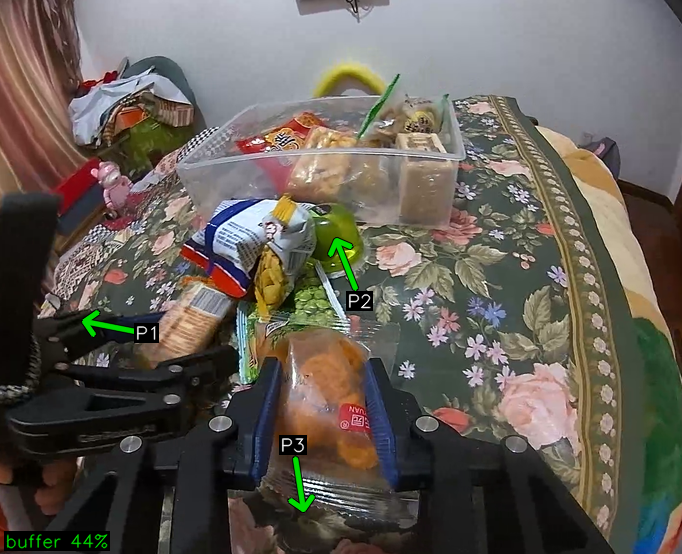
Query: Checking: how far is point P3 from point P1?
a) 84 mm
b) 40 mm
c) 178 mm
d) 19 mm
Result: c
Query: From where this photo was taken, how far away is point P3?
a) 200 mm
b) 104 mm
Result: b
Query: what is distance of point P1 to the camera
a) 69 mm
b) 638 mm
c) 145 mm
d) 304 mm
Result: c
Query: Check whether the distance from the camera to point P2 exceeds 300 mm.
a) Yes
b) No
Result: b
